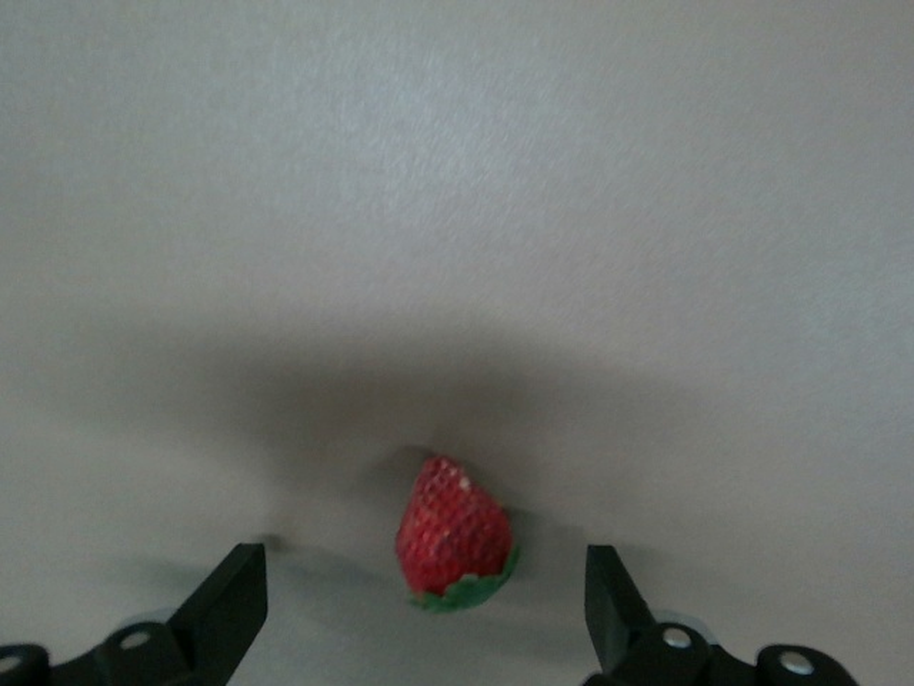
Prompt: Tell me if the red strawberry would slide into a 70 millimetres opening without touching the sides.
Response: yep

